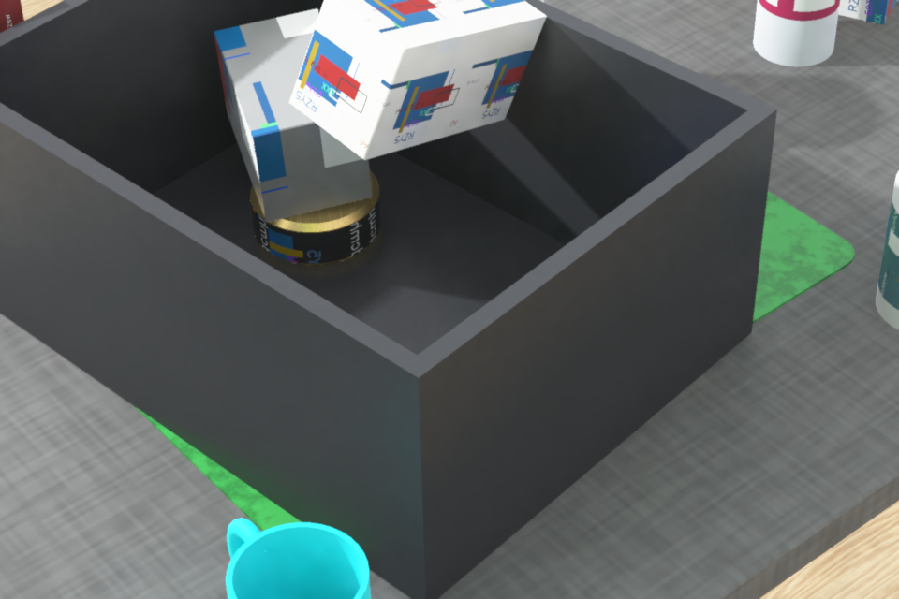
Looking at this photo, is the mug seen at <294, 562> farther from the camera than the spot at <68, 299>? no
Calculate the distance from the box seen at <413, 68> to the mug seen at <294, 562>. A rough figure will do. 11 inches
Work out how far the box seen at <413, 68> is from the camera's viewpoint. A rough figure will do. 44 inches
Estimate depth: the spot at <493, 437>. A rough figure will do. 41 inches
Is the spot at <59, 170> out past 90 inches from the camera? no
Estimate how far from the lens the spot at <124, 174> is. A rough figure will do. 52 inches
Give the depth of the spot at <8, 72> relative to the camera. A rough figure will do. 47 inches
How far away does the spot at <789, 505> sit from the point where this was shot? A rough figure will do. 44 inches
